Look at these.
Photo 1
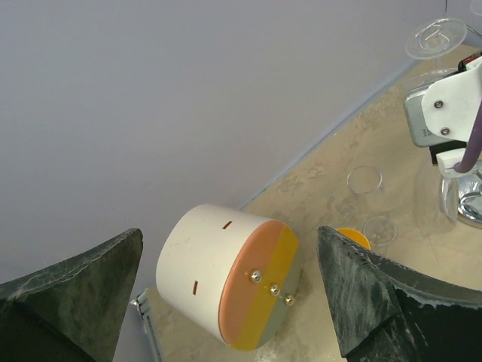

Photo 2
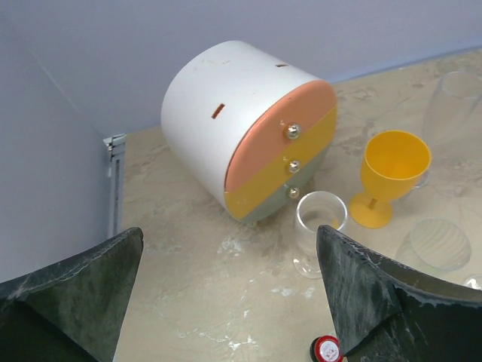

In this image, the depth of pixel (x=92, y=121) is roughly 26.8 in.
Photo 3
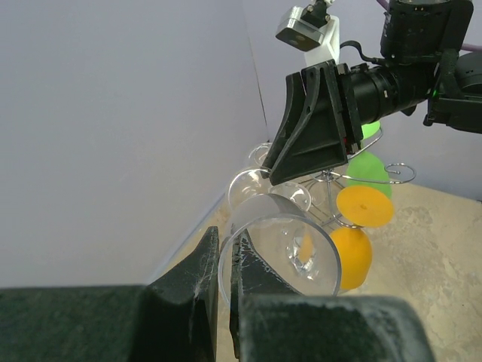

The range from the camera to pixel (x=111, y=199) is 24.9 in.
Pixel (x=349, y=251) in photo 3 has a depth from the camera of 17.2 in.
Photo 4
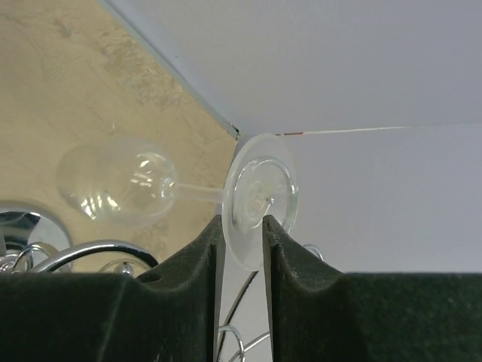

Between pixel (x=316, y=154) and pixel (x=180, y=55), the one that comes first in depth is pixel (x=180, y=55).
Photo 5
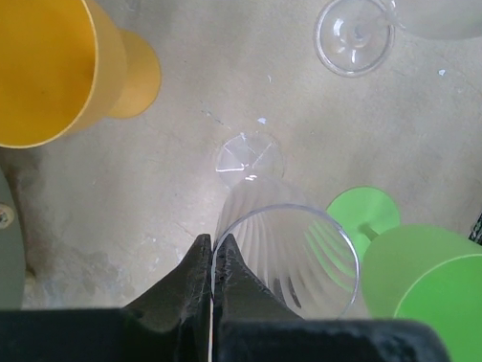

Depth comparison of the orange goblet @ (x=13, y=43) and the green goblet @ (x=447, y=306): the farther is the green goblet.
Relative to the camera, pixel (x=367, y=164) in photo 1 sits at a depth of 28.3 in.
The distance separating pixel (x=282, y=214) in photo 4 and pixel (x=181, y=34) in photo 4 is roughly 16.5 in.
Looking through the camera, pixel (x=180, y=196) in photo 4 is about 22.2 in away.
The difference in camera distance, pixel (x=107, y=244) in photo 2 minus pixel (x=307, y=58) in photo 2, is -21.7 in.
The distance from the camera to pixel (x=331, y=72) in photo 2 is 28.1 in.
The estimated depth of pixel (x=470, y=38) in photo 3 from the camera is 21.5 in.
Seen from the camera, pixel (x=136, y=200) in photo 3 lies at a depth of 27.0 in.
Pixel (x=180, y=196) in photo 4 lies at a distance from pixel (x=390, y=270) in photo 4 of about 15.2 in.
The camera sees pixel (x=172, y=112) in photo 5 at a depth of 13.0 in.
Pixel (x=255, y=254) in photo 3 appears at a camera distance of 4.1 in.
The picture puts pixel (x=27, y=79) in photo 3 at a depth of 17.9 in.
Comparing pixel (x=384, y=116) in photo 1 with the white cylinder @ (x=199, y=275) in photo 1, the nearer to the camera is the white cylinder @ (x=199, y=275) in photo 1.
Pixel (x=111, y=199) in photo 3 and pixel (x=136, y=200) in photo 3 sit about 2.5 in from each other.
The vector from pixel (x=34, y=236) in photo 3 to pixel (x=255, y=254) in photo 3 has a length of 22.7 in.
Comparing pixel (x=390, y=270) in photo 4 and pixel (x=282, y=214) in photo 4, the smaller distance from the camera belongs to pixel (x=282, y=214) in photo 4.
